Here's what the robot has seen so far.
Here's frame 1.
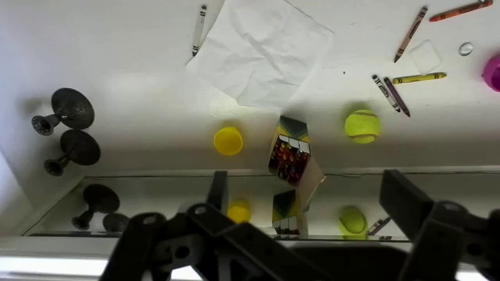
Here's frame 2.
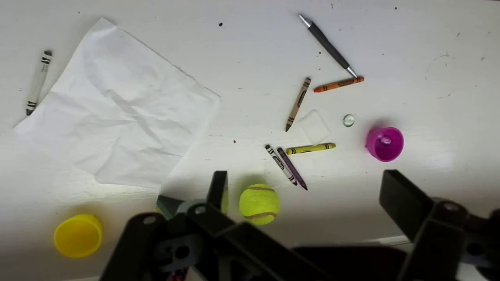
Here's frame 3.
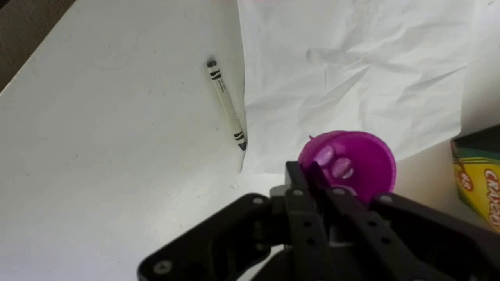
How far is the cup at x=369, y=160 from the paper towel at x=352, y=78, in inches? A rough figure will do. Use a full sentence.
Measured in 3D, the distance from the cup at x=369, y=160 to the paper towel at x=352, y=78 is 4 inches.
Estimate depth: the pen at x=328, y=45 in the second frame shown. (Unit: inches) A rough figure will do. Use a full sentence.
The estimated depth of the pen at x=328, y=45 in the second frame shown from the camera is 18 inches.
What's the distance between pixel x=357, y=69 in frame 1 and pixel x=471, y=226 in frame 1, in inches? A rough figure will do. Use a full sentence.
distance from pixel x=357, y=69 in frame 1 to pixel x=471, y=226 in frame 1 is roughly 18 inches
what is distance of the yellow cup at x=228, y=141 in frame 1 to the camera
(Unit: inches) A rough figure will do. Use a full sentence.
The camera is separated from the yellow cup at x=228, y=141 in frame 1 by 23 inches.
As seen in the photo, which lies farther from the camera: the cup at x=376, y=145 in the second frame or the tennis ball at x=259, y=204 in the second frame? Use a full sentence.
Checking the cup at x=376, y=145 in the second frame against the tennis ball at x=259, y=204 in the second frame, the farther from the camera turns out to be the cup.
